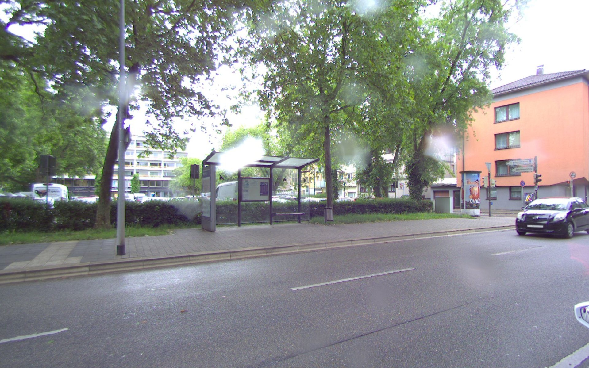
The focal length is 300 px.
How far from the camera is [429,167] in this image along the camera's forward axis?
2057 cm

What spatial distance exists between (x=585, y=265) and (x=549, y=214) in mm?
6355

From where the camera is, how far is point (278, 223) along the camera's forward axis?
1328 cm

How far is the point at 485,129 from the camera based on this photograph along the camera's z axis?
3326 centimetres

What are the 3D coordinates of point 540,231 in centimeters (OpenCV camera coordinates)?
(940, 165, 1163)

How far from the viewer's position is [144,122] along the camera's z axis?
15.2 m

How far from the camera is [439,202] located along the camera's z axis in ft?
70.7

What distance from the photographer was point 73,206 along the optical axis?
37.0ft

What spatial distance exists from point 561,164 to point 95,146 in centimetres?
6038

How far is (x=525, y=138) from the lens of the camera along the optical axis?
3004cm

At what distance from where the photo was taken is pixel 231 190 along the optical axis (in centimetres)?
1660

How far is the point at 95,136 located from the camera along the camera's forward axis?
49489mm

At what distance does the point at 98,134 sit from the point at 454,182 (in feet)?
175

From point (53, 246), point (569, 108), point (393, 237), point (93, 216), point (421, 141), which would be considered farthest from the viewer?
point (569, 108)

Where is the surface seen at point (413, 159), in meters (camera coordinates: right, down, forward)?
(7.90, -1.76, 20.52)

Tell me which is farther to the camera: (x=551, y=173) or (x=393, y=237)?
(x=551, y=173)

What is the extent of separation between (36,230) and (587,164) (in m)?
42.0

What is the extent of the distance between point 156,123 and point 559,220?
17278 millimetres

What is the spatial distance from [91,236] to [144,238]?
5.53 feet

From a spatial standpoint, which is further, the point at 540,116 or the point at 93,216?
the point at 540,116

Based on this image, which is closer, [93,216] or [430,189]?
[93,216]

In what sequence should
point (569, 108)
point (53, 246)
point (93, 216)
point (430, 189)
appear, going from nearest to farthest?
point (53, 246) → point (93, 216) → point (569, 108) → point (430, 189)

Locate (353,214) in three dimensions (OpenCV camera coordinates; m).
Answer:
(2.88, 1.37, 15.34)
